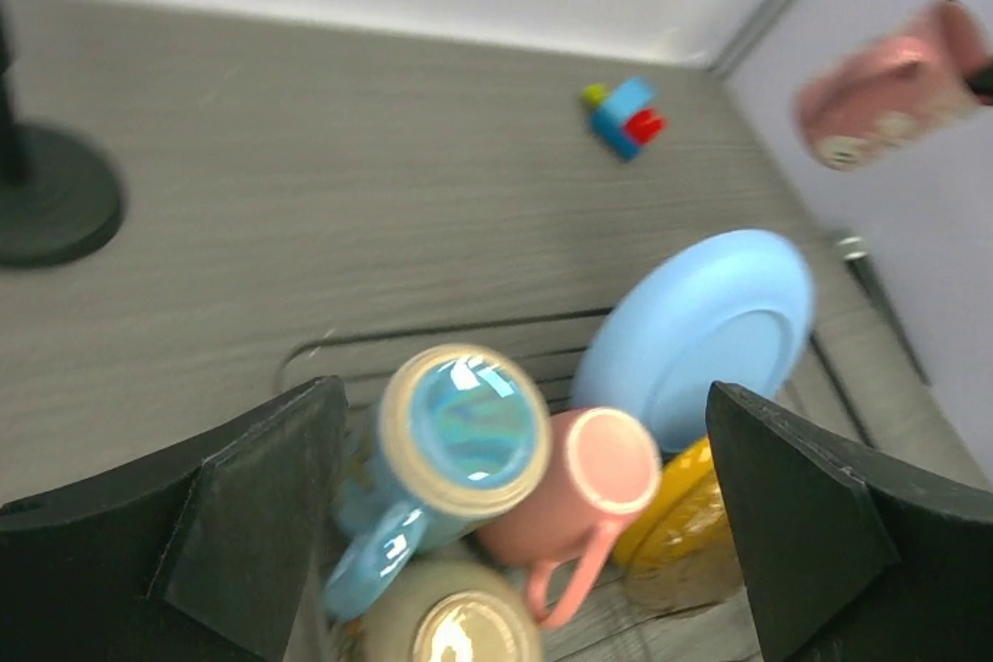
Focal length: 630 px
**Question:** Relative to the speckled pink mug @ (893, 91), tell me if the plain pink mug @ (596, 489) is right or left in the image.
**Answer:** Left

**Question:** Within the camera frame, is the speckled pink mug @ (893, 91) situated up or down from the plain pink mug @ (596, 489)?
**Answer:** Up

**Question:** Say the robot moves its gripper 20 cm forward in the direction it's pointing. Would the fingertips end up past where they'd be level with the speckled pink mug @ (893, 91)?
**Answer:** No

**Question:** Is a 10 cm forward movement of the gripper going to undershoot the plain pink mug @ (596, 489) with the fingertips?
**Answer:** No

